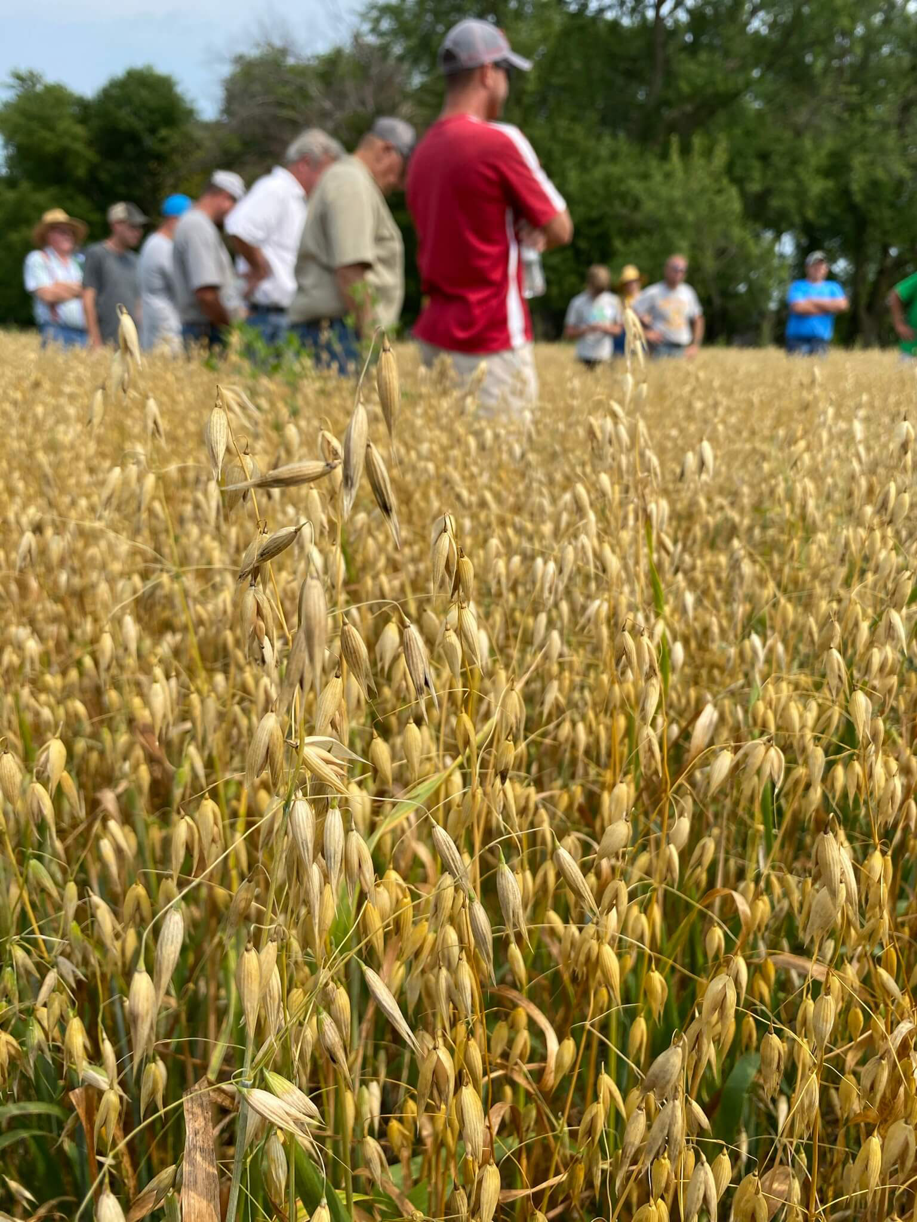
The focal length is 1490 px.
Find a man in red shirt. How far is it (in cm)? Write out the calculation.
Position in the image: (480, 220)
Endpoints: (470, 18), (488, 407)
Size in the image = √((488 - 470)² + (407 - 18)²) = 389 px
Physical size ≈ 125.1 cm
Distance from the camera = focal length · physical size / size in the image = 1490 · 125.1 / 389 = 479.2 cm
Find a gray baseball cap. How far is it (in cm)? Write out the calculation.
Position in the image: (477, 48)
Endpoints: (442, 45), (531, 61)
Size in the image = √((531 - 442)² + (61 - 45)²) = 90 px
Physical size ≈ 28.7 cm
Distance from the camera = focal length · physical size / size in the image = 1490 · 28.7 / 90 = 475.1 cm
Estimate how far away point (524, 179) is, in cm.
467.0
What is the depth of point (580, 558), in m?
2.993
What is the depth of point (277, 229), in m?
6.328
